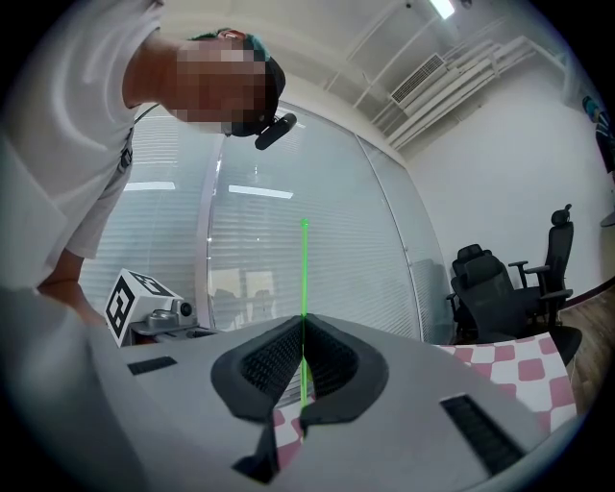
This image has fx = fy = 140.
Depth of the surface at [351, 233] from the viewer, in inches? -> The camera is separated from the surface at [351, 233] by 26.0 in.
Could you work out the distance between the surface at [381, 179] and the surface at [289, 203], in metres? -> The distance separating the surface at [381, 179] and the surface at [289, 203] is roughly 0.909 m.
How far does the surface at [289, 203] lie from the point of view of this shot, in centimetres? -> Measured from the camera, the surface at [289, 203] is 55.3 cm away.
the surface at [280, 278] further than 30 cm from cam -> yes
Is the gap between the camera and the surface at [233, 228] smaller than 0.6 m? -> yes
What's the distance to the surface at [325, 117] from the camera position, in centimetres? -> Measured from the camera, the surface at [325, 117] is 102.2 cm away.
